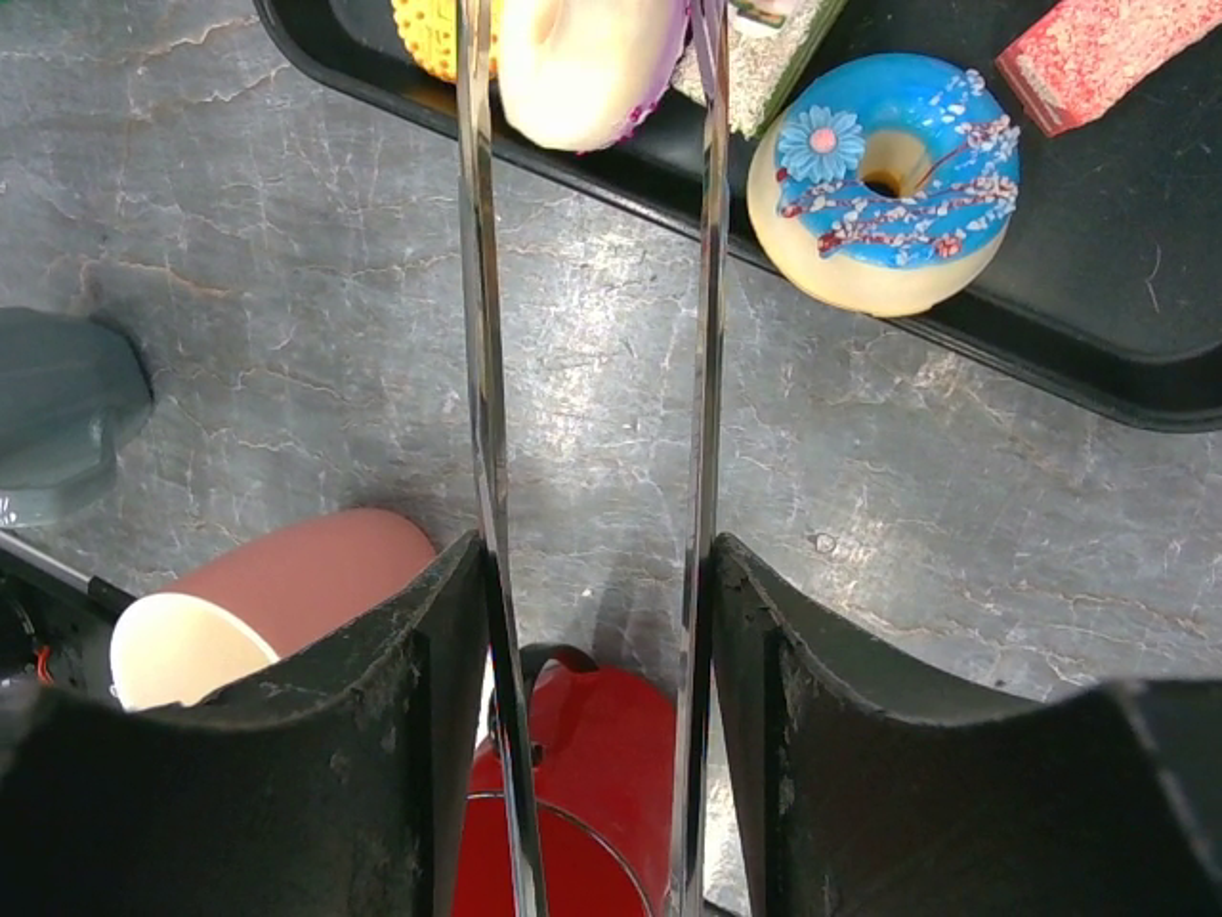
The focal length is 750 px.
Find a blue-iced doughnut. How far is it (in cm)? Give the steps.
Pixel: (884, 176)
Edges: (852, 308), (915, 56)
Span in the image = sqrt((915 - 852)**2 + (308 - 56)**2) = 260 px
Actual span ~ 6.6 cm
Depth = focal length * actual span / span in the image = 750 * 6.6 / 260 = 19.0 cm
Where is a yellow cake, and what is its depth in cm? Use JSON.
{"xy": [440, 39], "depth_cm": 24.2}
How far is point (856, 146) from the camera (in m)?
0.18
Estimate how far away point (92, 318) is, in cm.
34.2
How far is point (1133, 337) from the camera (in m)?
0.22
